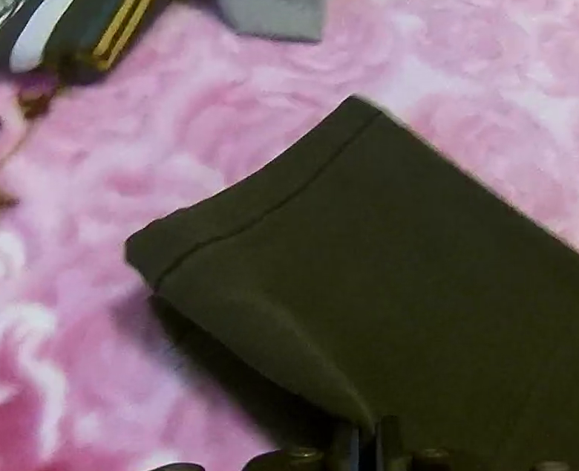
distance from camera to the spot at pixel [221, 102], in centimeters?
approximately 26.4 cm

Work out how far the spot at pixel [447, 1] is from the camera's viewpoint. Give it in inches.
approximately 15.6 in

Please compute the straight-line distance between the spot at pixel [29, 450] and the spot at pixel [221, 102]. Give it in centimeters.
approximately 18.1 cm

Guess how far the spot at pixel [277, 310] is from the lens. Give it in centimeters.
approximately 17.5 cm

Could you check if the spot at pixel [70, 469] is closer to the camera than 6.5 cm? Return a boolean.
false

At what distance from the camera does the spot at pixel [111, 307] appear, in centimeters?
approximately 18.2 cm

